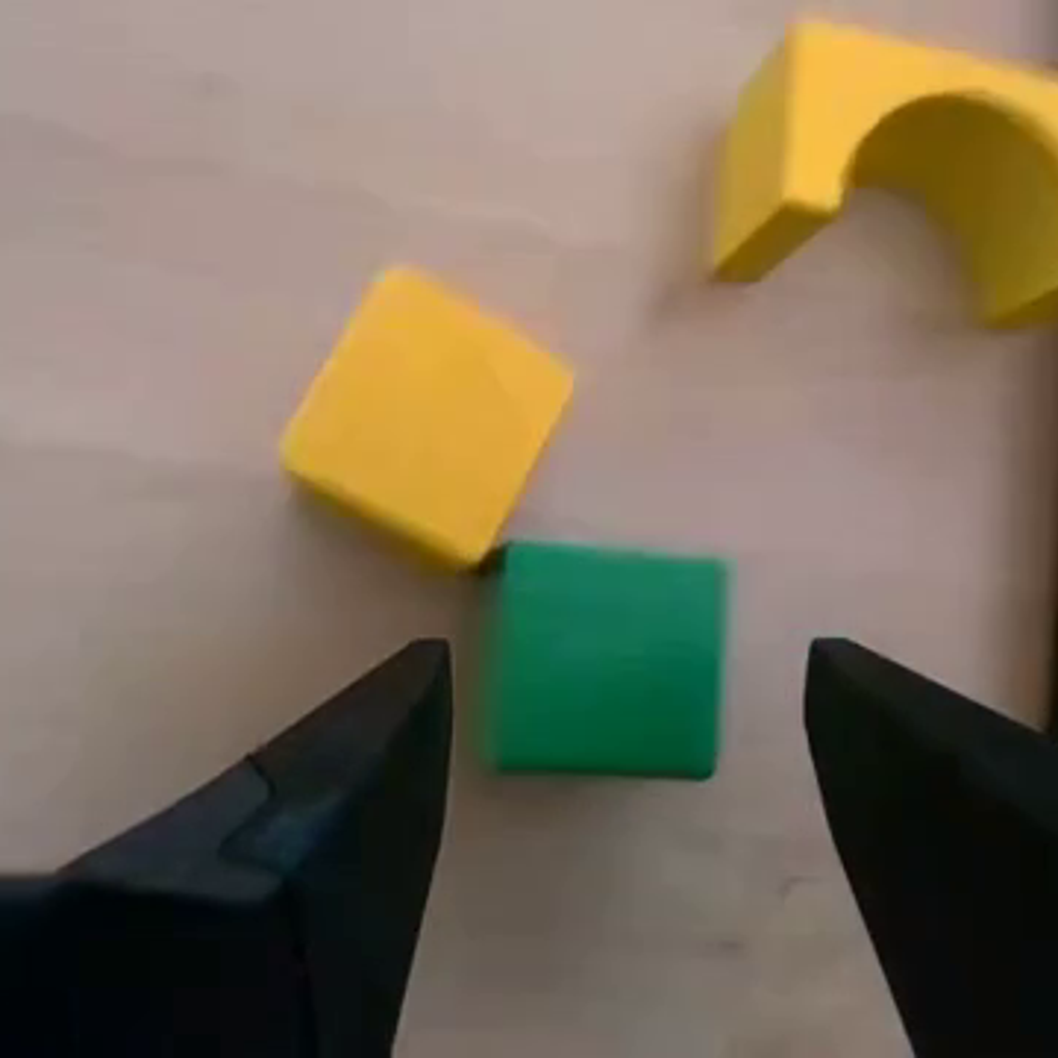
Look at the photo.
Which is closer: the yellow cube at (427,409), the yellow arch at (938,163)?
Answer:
the yellow cube
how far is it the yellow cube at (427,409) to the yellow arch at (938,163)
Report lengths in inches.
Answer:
around 4.0in
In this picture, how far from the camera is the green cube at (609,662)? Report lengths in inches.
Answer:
around 5.1in
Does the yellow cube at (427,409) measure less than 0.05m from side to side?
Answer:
yes
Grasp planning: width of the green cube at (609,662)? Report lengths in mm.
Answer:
around 33mm
